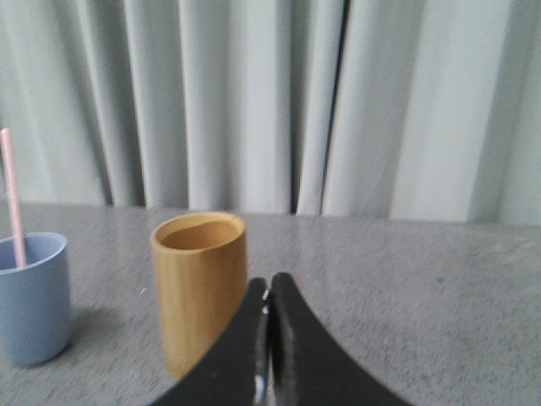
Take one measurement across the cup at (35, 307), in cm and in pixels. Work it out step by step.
Real span ≈ 12.2 cm
Endpoints: (35, 233), (35, 364)
Span in the image = 364 - 233 = 131 px
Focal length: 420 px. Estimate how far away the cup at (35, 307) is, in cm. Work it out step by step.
Distance = focal length * real span / span in the image = 420 * 12.2 / 131 = 39.1 cm
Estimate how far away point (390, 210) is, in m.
0.737
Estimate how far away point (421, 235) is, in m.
0.632
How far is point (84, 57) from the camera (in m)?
0.712
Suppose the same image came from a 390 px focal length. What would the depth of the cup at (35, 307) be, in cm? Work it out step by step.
Distance = focal length * real span / span in the image = 390 * 12.2 / 131 = 36.3 cm
